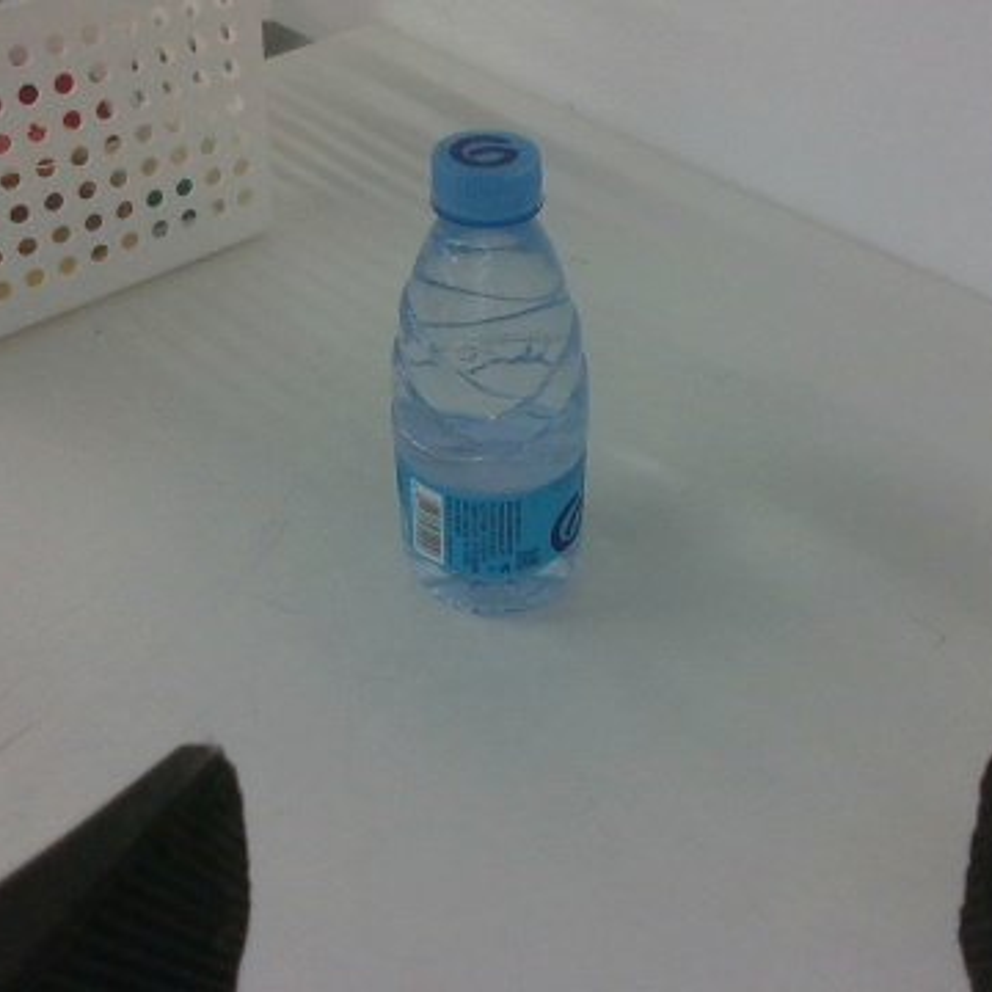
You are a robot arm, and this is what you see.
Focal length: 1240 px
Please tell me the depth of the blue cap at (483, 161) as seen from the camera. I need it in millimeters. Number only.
343
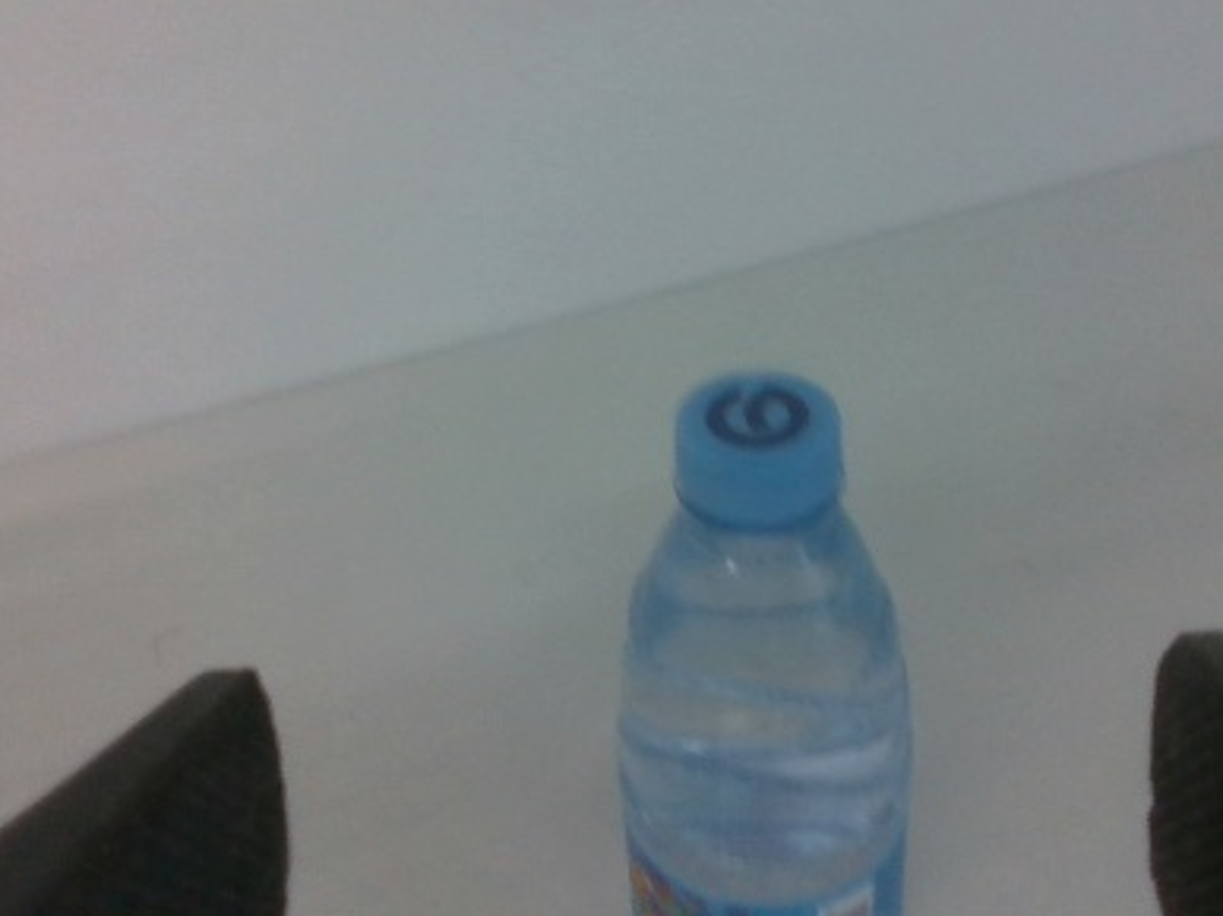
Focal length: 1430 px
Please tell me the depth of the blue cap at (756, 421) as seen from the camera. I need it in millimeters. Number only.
285
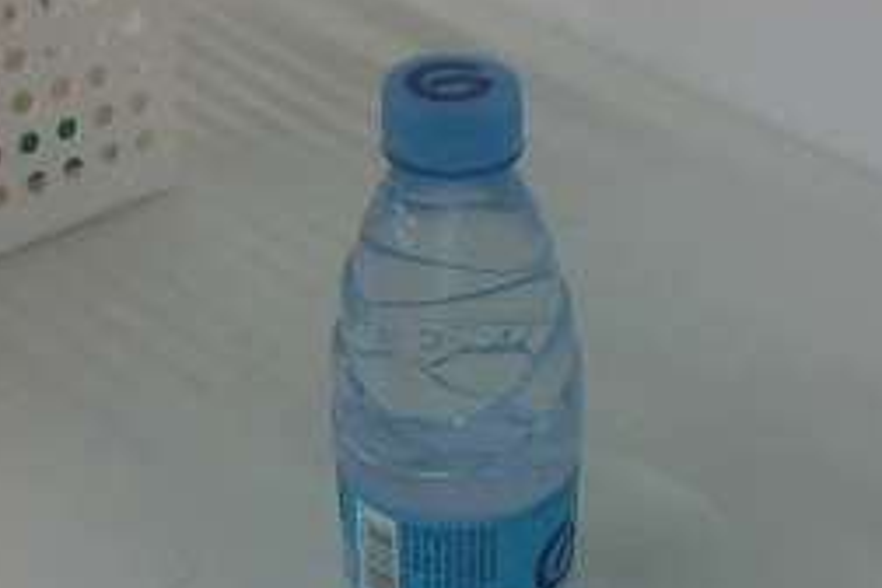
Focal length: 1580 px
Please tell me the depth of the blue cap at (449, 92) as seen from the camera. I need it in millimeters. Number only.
344
